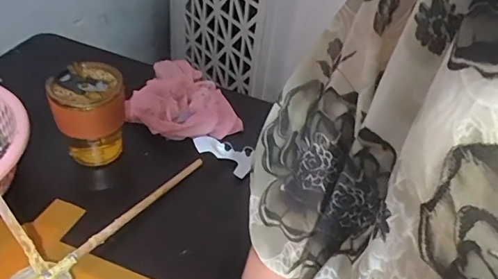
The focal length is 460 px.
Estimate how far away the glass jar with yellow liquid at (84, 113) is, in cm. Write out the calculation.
Edges: (86, 61), (86, 166)
True span ≈ 13.2 cm
Span in the image = 166 − 61 = 105 px
Distance = focal length × true span / span in the image = 460 × 13.2 / 105 = 57.8 cm
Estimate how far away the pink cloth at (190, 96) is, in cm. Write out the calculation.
Edges: (126, 120), (241, 120)
True span ≈ 17.0 cm
Span in the image = 241 − 126 = 115 px
Distance = focal length × true span / span in the image = 460 × 17.0 / 115 = 68.0 cm
